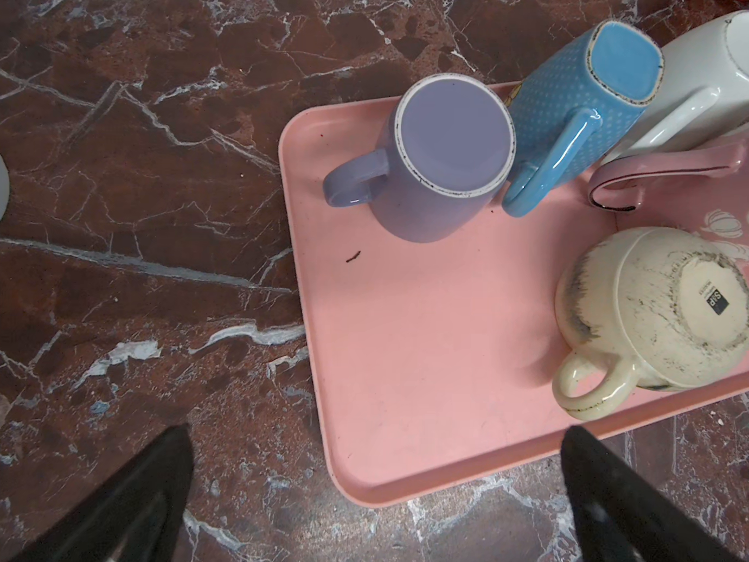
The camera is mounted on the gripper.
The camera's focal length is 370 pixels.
Operator: Compare the tall white mug at (731, 60) and the blue mug at (576, 105): which one is closer to the gripper's fingertips?
Robot: The blue mug.
Operator: Out of the purple mug at (435, 168) and the squat cream mug at (655, 306), which is farther from where the gripper's fingertips are?
Robot: The squat cream mug.
